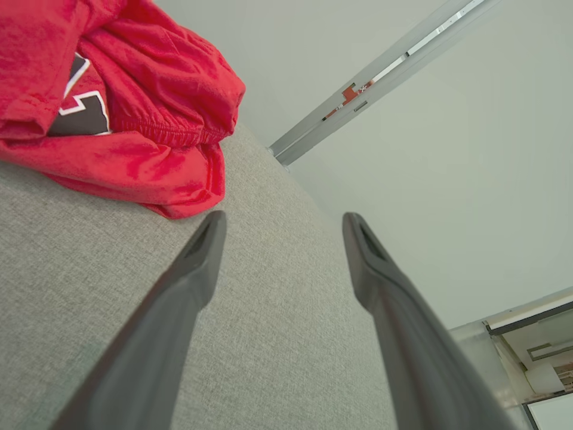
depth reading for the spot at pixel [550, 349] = 371 cm.
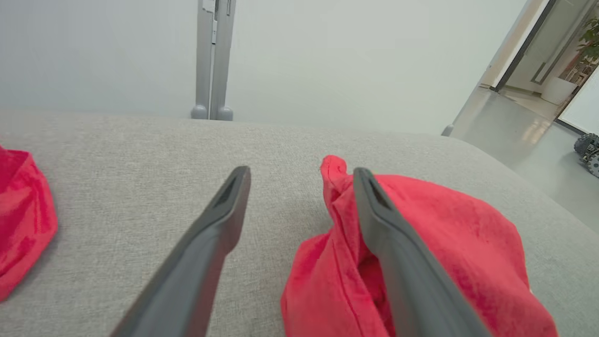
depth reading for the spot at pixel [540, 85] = 376 cm.
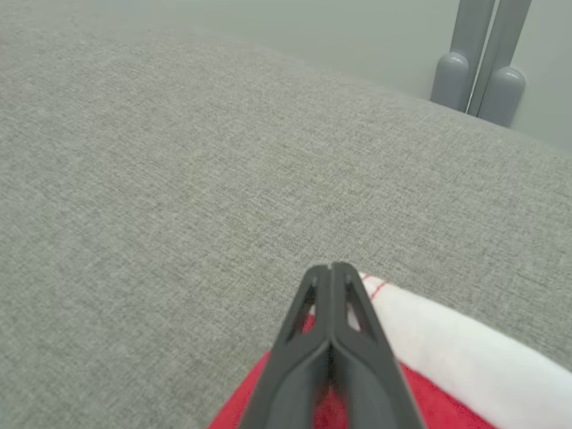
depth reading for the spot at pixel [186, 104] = 24 cm.
